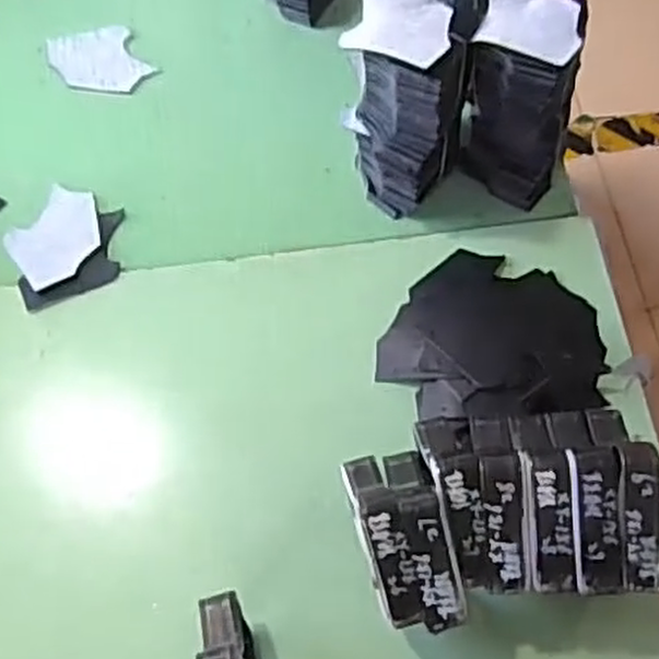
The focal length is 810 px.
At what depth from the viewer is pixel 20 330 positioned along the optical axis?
83.8cm

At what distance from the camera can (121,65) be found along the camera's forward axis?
1012 mm

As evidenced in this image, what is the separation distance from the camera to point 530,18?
74.8 cm

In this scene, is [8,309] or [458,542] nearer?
[458,542]

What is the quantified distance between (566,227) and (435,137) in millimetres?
194

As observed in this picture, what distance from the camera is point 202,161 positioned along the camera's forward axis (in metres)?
0.956

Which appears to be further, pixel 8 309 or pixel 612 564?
pixel 8 309

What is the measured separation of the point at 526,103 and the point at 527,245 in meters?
0.154

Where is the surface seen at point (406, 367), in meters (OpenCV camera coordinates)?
(0.076, 0.040, 0.783)

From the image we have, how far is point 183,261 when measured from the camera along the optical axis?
889mm

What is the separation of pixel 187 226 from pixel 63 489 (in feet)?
1.029

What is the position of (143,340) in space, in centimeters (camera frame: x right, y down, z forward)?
(-18.8, 1.5, 83.9)

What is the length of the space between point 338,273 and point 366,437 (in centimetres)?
18.7

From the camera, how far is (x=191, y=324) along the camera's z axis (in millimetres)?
844

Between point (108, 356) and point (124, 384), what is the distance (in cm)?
3.6

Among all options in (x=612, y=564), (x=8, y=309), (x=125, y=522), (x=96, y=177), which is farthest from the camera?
(x=96, y=177)

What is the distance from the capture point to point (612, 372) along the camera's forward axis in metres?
0.777

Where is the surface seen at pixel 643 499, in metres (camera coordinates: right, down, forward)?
(0.248, 0.136, 0.615)

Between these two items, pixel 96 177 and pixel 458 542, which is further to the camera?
pixel 96 177

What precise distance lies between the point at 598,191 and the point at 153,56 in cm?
115.3

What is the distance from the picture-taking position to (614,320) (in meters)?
0.805

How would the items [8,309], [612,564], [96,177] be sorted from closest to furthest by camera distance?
1. [612,564]
2. [8,309]
3. [96,177]

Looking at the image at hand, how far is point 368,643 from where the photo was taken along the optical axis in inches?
26.64
